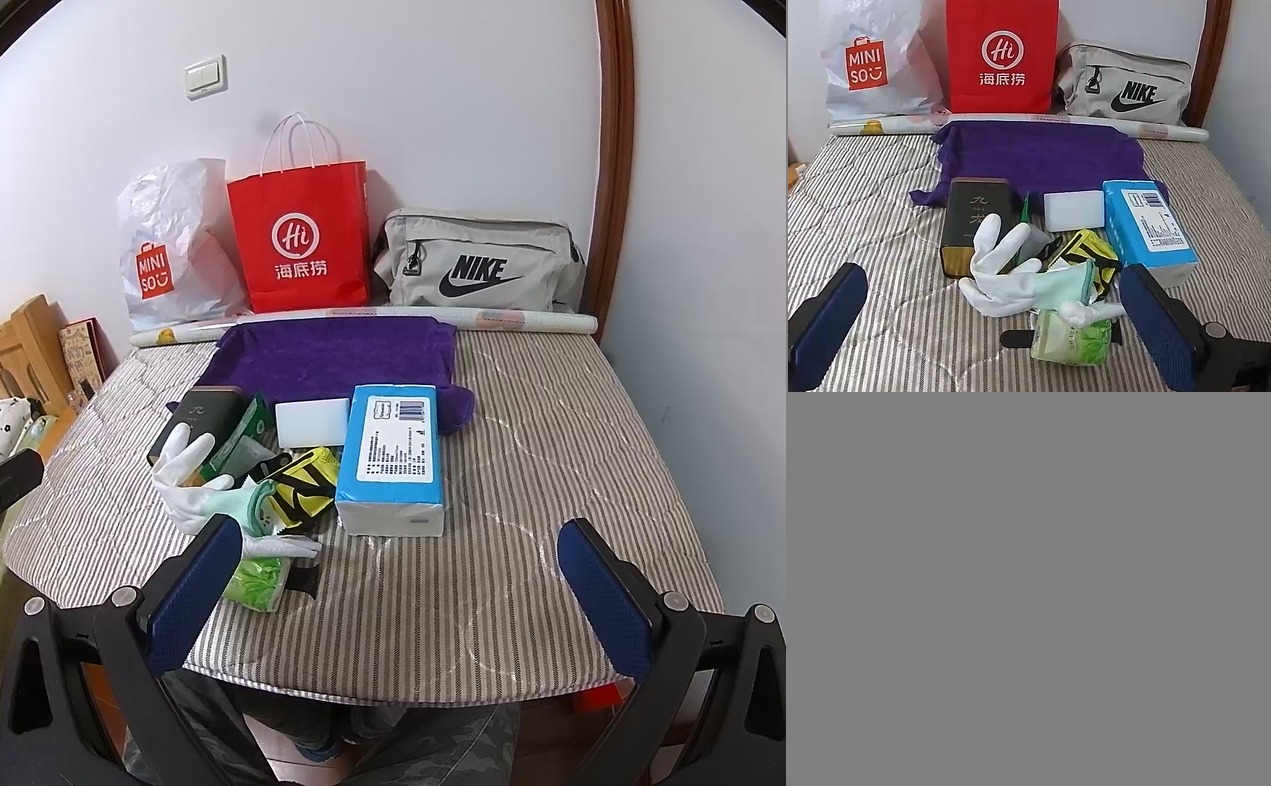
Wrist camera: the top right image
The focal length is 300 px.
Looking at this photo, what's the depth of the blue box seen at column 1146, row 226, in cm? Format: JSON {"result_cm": 36.0}
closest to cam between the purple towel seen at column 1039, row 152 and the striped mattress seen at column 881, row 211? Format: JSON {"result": "striped mattress"}
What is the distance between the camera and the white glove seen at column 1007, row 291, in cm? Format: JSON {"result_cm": 28.4}
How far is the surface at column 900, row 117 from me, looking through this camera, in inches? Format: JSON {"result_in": 21.7}
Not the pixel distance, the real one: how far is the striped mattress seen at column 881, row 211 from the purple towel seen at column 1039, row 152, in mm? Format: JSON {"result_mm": 298}
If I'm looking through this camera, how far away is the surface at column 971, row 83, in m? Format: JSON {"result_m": 0.600}
